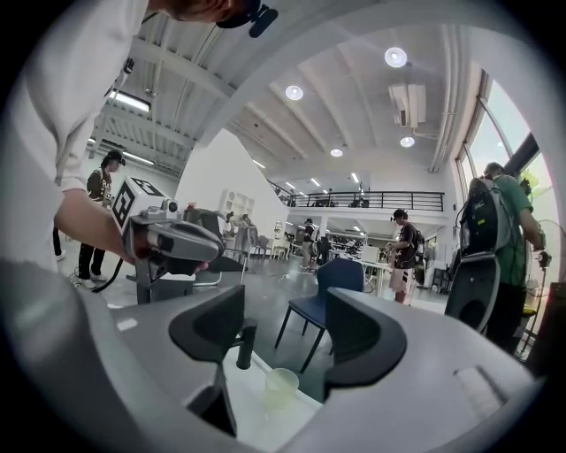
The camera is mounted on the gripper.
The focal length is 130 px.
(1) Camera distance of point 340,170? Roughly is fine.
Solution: Around 670 centimetres.
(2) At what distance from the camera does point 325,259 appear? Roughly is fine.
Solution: Around 356 centimetres.
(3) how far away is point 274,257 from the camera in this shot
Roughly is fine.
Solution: Around 516 centimetres.
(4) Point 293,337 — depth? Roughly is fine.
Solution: Around 101 centimetres.
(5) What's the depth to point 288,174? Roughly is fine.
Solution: Around 849 centimetres.
